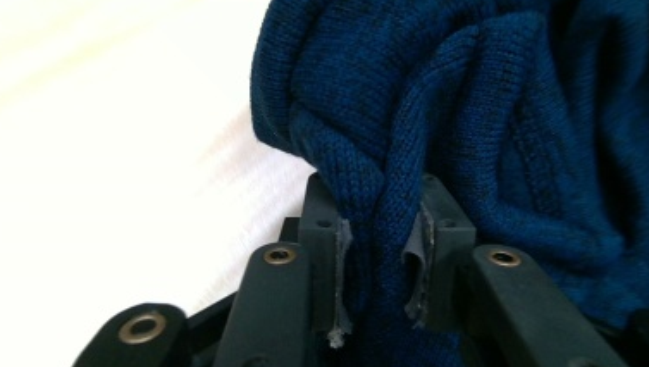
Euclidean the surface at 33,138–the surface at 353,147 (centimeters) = 14
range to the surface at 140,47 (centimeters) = 18
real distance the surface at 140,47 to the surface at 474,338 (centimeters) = 19
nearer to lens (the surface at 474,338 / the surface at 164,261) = surface at 474,338
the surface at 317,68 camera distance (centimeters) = 9
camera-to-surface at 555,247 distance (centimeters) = 9
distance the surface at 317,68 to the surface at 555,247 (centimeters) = 8
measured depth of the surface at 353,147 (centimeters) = 8
